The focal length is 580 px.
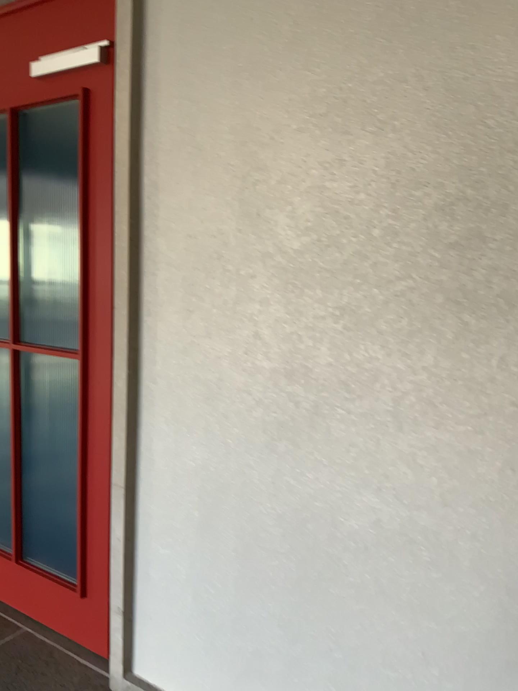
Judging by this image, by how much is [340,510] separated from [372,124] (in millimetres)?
951

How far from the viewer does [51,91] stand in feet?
6.59

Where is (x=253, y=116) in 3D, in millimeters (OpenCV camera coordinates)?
(-17, -599, 1529)

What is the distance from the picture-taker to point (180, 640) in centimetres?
182

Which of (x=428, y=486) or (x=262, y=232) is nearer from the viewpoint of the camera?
(x=428, y=486)

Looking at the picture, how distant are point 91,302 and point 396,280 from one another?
3.57 feet

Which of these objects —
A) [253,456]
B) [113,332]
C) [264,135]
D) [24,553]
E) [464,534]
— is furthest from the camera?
[24,553]

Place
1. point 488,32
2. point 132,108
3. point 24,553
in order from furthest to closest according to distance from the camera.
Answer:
point 24,553
point 132,108
point 488,32

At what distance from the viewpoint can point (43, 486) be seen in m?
2.47

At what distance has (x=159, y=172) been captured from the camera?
1725 mm

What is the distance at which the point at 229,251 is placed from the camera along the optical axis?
63.5 inches

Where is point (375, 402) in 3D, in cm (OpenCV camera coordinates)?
(28, 14, 141)

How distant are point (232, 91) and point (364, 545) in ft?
4.05

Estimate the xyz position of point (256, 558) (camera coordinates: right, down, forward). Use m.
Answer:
(-0.01, 0.61, 1.64)

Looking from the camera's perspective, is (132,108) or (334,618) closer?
(334,618)

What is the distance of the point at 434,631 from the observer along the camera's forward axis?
4.51 ft

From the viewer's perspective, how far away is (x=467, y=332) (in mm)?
1284

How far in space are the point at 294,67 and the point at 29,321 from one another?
1.43 m

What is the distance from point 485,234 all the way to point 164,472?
45.6 inches

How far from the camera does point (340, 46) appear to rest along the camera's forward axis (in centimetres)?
139

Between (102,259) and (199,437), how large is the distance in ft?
2.30

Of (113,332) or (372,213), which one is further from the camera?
(113,332)

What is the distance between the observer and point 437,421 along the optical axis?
4.37 feet
